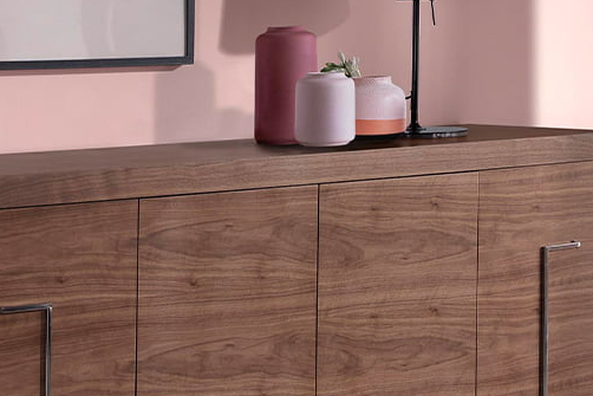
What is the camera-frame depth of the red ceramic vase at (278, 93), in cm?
346.7
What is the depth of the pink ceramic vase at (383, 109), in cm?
354.5
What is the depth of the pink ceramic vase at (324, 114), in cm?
332.6
